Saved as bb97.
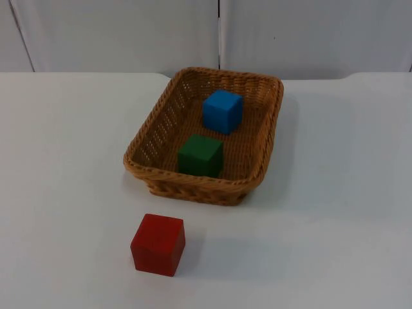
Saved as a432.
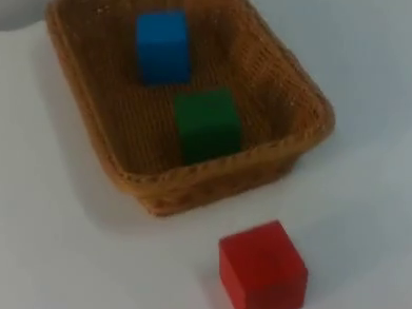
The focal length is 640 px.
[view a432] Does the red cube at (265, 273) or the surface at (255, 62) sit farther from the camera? The surface at (255, 62).
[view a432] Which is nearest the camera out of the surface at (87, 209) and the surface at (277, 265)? The surface at (277, 265).
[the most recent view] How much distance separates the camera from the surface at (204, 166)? 495 millimetres.
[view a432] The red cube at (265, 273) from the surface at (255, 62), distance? 247 millimetres.
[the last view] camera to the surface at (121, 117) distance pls 616 millimetres.
